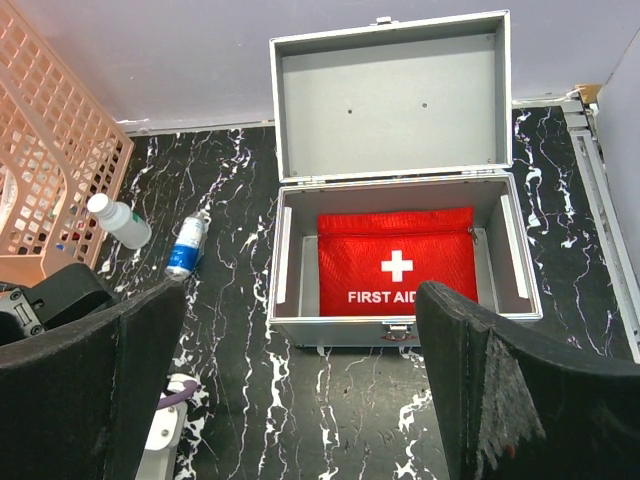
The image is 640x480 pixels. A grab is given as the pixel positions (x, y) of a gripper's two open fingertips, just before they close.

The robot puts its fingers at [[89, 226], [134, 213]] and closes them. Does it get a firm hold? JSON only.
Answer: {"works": true}

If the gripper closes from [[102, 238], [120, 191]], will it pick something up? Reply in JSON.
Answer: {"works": true}

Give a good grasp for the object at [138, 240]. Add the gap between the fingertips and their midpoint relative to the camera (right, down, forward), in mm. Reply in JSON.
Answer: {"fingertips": [[89, 228], [134, 204]], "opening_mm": 69, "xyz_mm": [-285, -38, 534]}

